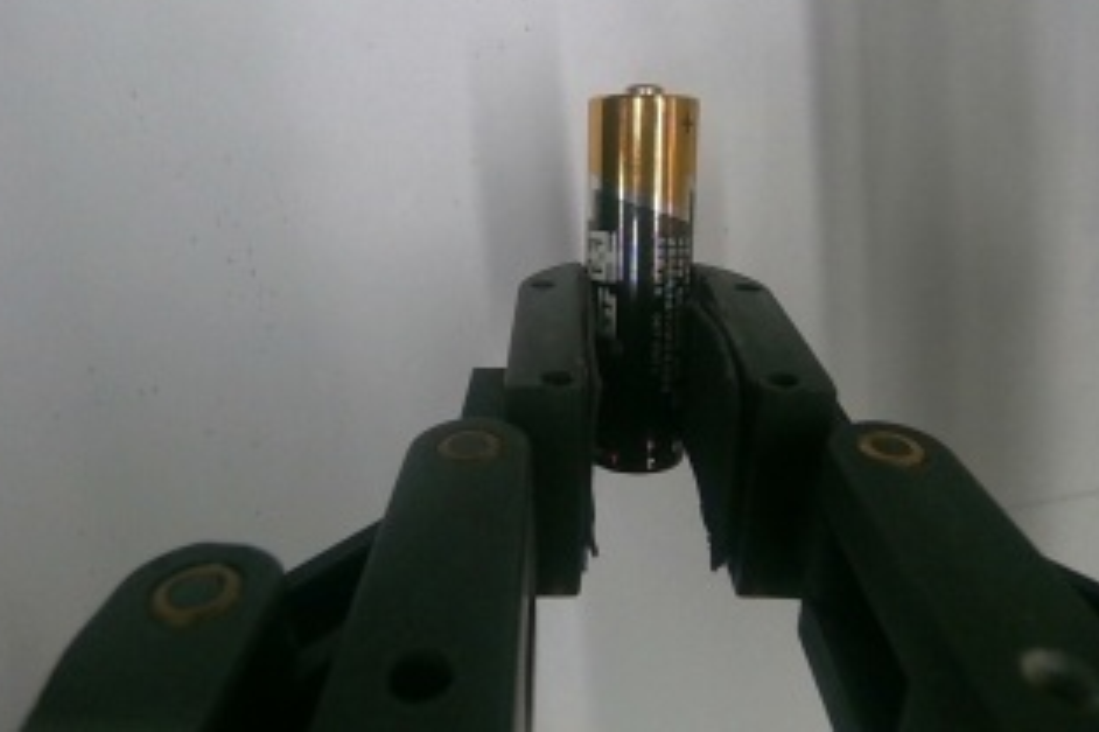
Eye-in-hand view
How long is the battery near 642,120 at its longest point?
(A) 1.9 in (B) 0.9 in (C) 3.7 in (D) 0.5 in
A
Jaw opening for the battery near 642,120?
0.5 in
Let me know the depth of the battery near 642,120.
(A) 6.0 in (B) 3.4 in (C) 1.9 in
B
